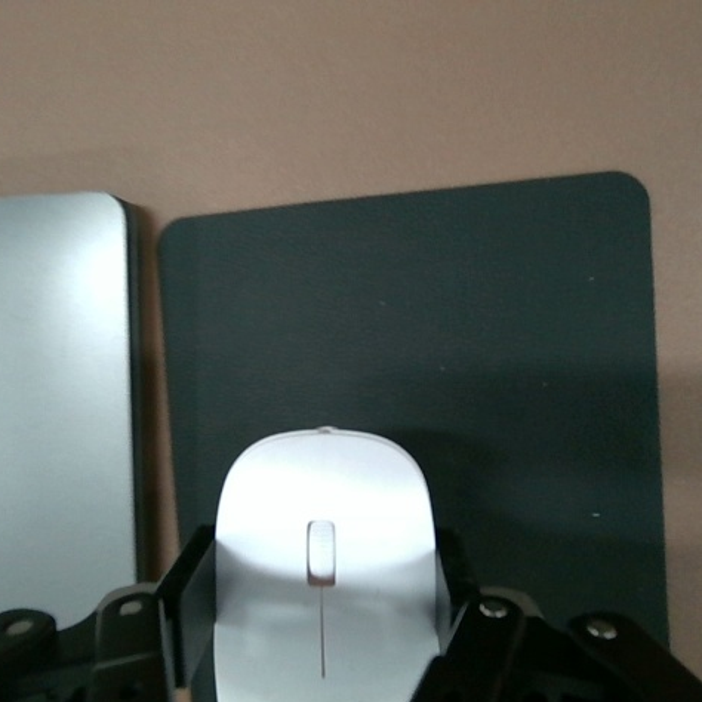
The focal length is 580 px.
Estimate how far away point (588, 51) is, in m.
0.177
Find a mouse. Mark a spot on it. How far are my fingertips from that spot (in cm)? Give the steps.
Where the fingertips would meet: pixel (327, 578), depth ≈ 16.4 cm
Mouse: pixel (326, 554), depth ≈ 13.7 cm
Ahead = object depth - fingertip depth = 13.7 - 16.4 = -2.7 cm
Right of the fingertips ≈ 0.2 cm
Down from the fingertips ≈ -1.6 cm
Total distance = √(ahead² + right² + down²) = √((-2.7)² + 0.2² + (-1.6)²) = 3.1 cm
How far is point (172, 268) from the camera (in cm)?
20.0
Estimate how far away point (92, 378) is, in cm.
19.6
